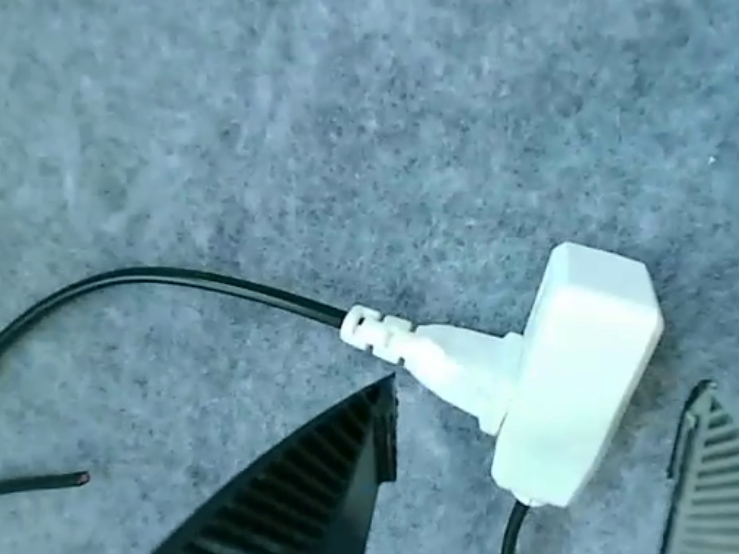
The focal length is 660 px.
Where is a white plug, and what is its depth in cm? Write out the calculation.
Location: (551, 388)
Edge pixels: (459, 407), (604, 252)
Apparent span = √((604 − 459)² + (407 − 252)²) = 212 px
Physical span ≈ 4.5 cm
Distance = focal length × physical span / apparent span = 660 × 4.5 / 212 = 14.0 cm
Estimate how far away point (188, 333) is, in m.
0.16
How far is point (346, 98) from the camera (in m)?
0.14
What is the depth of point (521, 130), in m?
0.14
